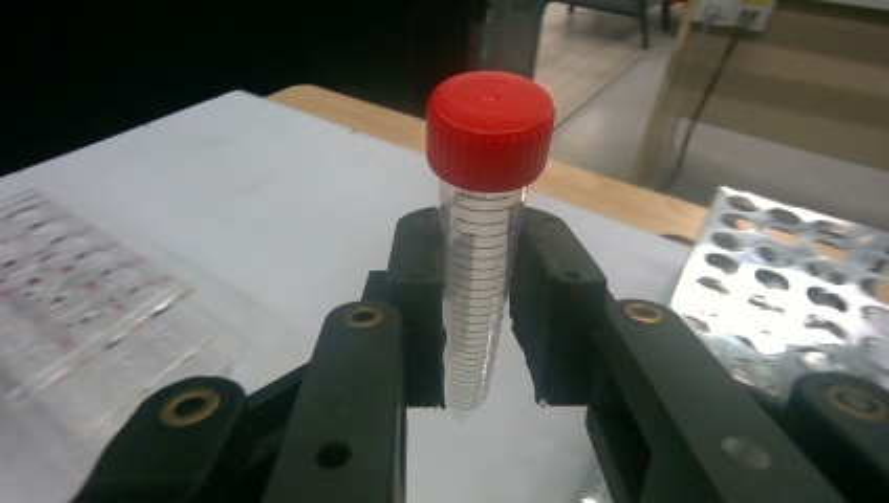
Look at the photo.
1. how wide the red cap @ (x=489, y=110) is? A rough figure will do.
19mm
